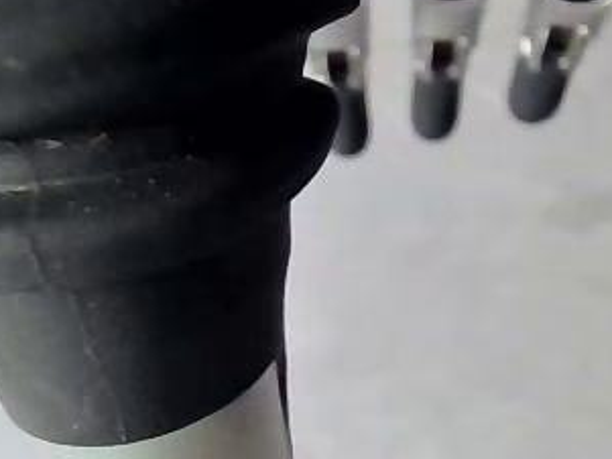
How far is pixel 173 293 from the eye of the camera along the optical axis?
0.071 meters

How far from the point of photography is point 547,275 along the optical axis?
1.279 ft

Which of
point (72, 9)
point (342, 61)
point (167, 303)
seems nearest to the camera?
point (72, 9)

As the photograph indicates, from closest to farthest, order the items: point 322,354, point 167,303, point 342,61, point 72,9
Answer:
point 72,9
point 167,303
point 342,61
point 322,354

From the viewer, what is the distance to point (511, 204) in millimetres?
401

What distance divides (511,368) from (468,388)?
31mm

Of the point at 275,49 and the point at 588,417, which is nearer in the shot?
the point at 275,49

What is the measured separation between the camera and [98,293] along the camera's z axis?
68 millimetres

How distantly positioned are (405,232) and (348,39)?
9.31 inches

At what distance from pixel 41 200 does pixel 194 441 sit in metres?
0.041

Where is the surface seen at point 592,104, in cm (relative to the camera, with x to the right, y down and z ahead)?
(21.3, -9.3, 43.1)

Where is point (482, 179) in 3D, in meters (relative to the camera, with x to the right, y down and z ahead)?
(0.119, -0.034, 0.403)

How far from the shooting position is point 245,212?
0.213 feet

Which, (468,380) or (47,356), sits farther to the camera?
(468,380)

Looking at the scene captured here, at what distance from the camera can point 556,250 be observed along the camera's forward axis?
395mm

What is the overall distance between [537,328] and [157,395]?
0.345 m

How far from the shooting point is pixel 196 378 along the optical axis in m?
0.080

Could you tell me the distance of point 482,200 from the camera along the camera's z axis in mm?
399

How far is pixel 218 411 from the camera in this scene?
0.278ft

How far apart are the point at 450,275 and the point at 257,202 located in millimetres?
332

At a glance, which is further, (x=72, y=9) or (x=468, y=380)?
(x=468, y=380)

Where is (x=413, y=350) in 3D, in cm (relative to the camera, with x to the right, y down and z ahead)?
(6.4, 7.2, 36.6)

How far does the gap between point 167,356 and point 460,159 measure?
0.356 meters
